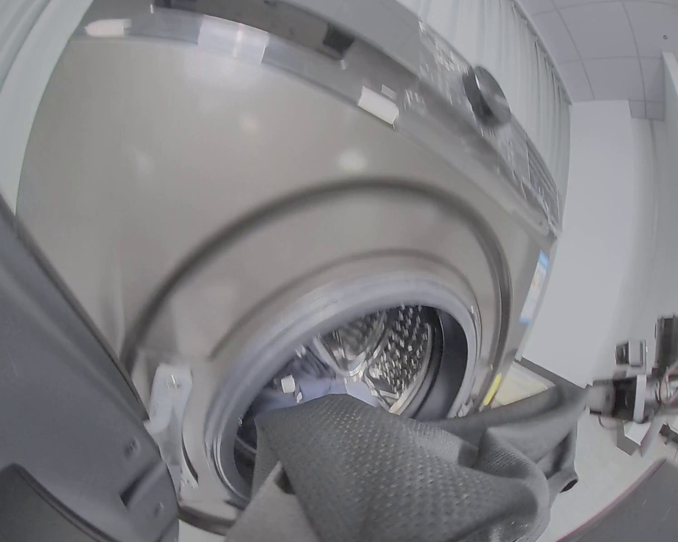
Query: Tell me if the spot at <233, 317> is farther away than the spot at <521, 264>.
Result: No
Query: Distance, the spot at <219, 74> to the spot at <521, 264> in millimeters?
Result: 351
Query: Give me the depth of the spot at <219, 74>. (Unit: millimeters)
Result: 89
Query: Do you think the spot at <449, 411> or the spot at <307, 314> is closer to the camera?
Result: spot at <307, 314>
